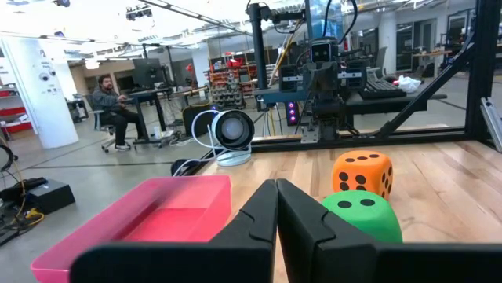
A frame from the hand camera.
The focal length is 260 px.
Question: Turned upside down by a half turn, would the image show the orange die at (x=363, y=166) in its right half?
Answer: no

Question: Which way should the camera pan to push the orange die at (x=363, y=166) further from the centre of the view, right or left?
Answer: left

